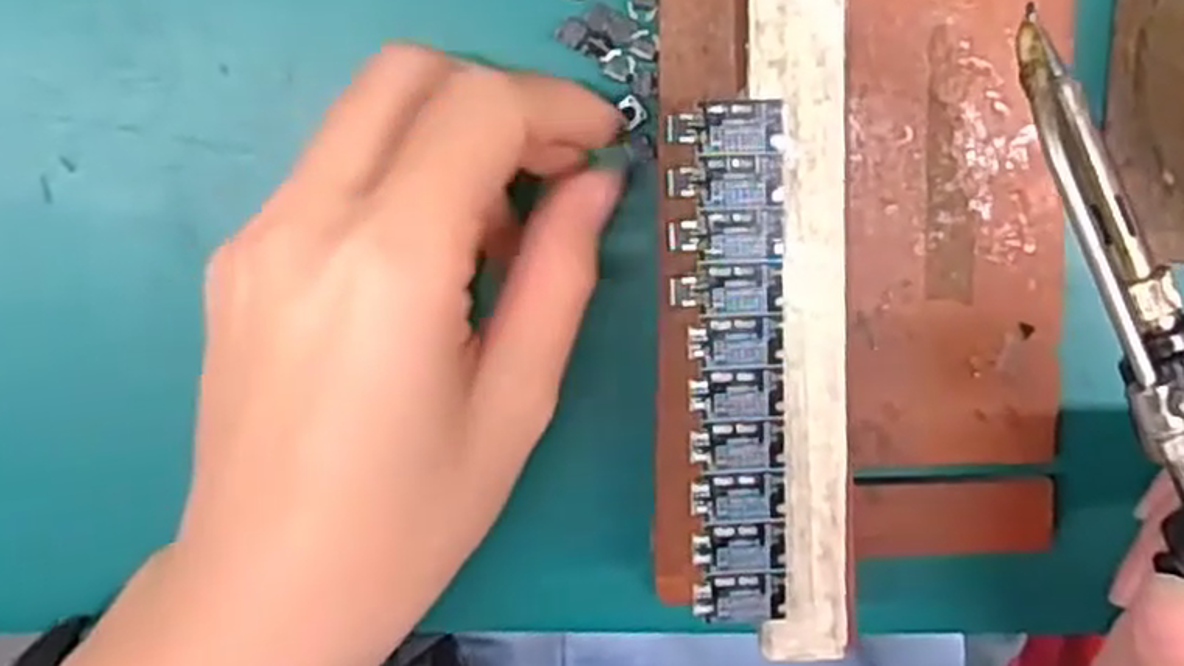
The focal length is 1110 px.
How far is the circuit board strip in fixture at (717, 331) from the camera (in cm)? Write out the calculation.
Edges: (723, 99), (727, 624)
Actual size ≈ 10.9 cm
Apparent size = √((727 − 723)² + (624 − 99)²) = 525 px
Depth = focal length × actual size / apparent size = 1110 × 10.9 / 525 = 23.0 cm
